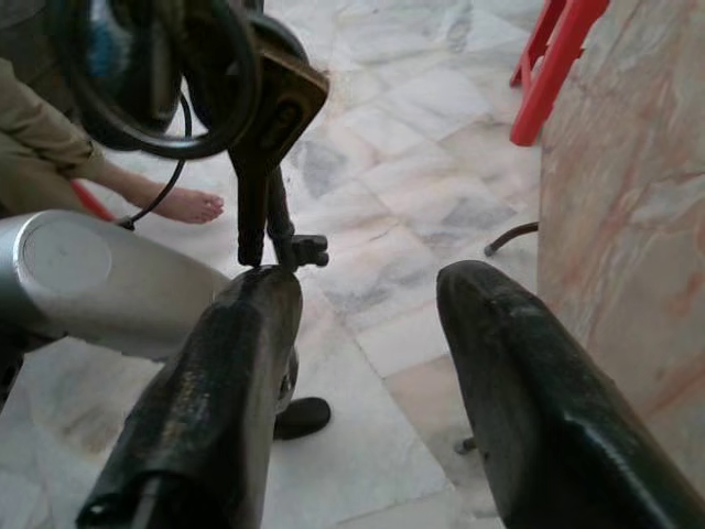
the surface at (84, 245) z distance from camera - 0.29 m
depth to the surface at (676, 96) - 0.42 m
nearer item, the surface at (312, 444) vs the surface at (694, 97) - the surface at (694, 97)
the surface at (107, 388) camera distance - 0.91 m
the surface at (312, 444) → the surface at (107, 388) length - 0.45 m
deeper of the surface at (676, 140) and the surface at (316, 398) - the surface at (316, 398)
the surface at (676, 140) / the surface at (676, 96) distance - 0.05 m
